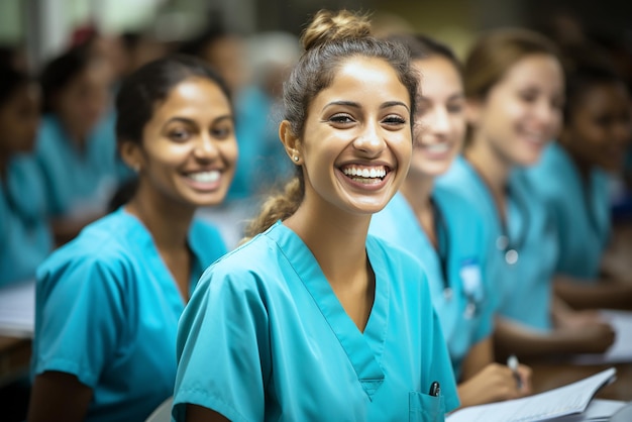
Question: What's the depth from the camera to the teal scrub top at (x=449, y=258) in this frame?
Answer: 1.94 m

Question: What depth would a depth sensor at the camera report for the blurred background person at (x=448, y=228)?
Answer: 1.97 m

